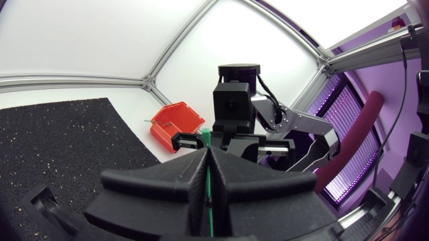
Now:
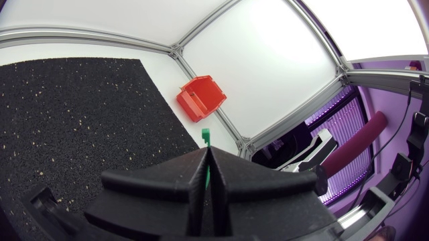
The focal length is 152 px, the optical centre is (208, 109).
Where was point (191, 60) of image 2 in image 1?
[164, 89]
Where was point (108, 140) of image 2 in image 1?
[74, 182]
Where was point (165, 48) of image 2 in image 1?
[136, 82]
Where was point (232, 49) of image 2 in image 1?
[203, 69]
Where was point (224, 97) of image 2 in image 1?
[202, 121]
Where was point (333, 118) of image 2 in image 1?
[329, 113]
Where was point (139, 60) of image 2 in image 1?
[106, 98]
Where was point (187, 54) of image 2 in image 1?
[160, 84]
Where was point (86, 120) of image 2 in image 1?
[54, 163]
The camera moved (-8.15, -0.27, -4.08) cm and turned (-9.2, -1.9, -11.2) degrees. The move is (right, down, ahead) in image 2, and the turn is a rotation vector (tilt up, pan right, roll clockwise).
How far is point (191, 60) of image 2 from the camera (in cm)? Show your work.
In image 1: (164, 89)
Lens distortion: small
Without the rotation = (164, 89) rotated by (9.2, 1.9, 11.2) degrees = (175, 56)
Parallax in x = 175 − 191 = -16 px
Pixels from centre = 175 − 208 = -33 px
Depth = (focal length × move right − pixels from centre × move ahead) ÷ parallax = (152 × (-8.15) − (-33) × (-4.08)) ÷ (-16) = (-1238.8 − 134.64) ÷ (-16) = -1373.44 ÷ (-16) = 85.8 cm
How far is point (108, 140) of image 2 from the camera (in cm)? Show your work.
In image 1: (74, 182)
Lens distortion: too large to triangulate
Depth ≈ 25.8 cm
